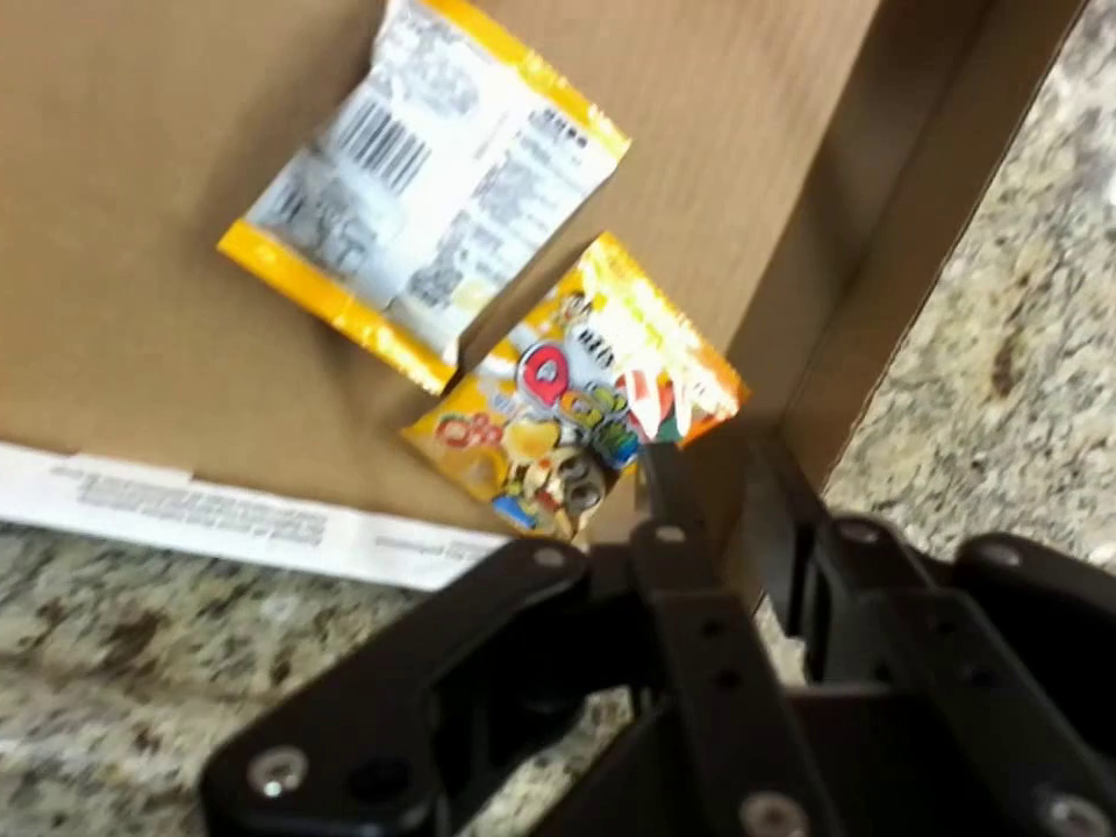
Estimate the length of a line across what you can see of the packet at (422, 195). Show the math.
Physical size ~ 11.1 cm
Endpoints: (333, 324), (526, 48)
Size in the image = sqrt((526 - 333)**2 + (324 - 48)**2) = 337 px
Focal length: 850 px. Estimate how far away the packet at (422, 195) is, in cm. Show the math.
Depth = focal length * physical size / size in the image = 850 * 11.1 / 337 = 28.0 cm
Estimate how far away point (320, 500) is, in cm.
35.7
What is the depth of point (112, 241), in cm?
29.7
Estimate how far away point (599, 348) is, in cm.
32.3
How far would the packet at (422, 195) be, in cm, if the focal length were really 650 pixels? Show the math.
Depth = focal length * physical size / size in the image = 650 * 11.1 / 337 = 21.4 cm
